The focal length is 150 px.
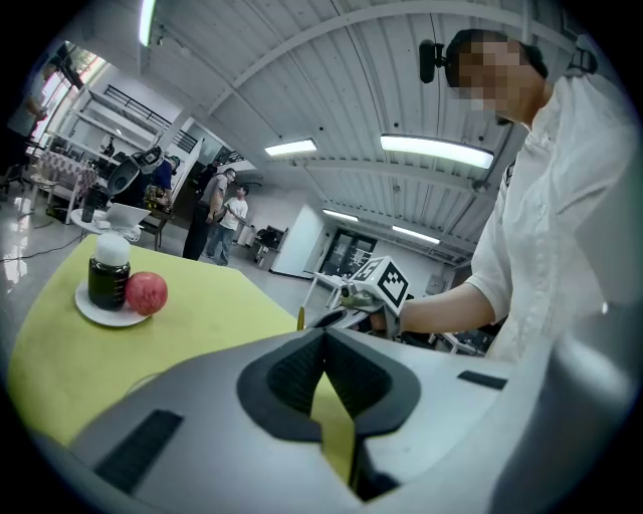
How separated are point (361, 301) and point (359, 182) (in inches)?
127.03

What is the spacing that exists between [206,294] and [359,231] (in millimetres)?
4476

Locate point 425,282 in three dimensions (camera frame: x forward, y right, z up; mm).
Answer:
(3763, 2916, -769)

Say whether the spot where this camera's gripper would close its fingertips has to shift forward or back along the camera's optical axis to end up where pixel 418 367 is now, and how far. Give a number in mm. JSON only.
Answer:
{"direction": "back", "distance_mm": 63}

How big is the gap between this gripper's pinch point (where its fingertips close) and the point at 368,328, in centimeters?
12.4

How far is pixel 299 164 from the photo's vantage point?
294.9cm

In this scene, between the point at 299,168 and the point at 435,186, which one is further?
the point at 299,168

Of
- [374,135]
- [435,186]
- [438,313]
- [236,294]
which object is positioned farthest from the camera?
[435,186]

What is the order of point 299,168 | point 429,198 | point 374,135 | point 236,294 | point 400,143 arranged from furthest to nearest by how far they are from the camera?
1. point 299,168
2. point 429,198
3. point 374,135
4. point 400,143
5. point 236,294

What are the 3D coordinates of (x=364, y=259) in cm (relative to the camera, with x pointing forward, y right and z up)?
(431.5, 123.2, -12.1)

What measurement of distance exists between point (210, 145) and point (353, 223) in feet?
17.355

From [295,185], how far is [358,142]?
8.491 feet

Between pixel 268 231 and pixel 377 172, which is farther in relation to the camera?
pixel 268 231

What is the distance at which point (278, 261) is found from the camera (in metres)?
4.110

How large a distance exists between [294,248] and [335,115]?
10.932 feet

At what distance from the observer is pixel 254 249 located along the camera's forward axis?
4.086 meters

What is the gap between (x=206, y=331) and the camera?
227mm

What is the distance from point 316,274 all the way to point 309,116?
8.373 ft

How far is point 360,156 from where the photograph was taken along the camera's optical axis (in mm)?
2245

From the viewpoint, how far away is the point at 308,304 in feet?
9.998

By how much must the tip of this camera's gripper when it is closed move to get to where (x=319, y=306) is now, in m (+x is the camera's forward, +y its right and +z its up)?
(3.070, -0.046, -1.058)

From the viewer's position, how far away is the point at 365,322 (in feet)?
0.659

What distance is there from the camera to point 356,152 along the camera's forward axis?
219.6 centimetres

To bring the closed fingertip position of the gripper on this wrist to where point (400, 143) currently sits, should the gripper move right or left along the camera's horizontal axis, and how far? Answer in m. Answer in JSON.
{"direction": "right", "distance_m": 0.816}

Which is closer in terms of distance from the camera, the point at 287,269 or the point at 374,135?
the point at 374,135

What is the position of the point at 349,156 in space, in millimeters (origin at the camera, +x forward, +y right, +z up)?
(2353, 477, 1734)

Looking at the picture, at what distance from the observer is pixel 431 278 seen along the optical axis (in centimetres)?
372.4
